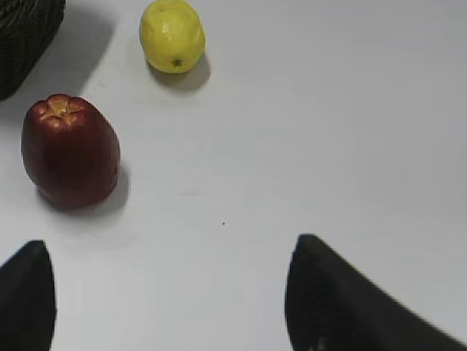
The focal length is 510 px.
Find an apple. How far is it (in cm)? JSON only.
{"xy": [70, 151], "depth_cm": 36.7}
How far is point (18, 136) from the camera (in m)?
0.46
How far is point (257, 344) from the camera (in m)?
0.35
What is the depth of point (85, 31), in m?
0.56
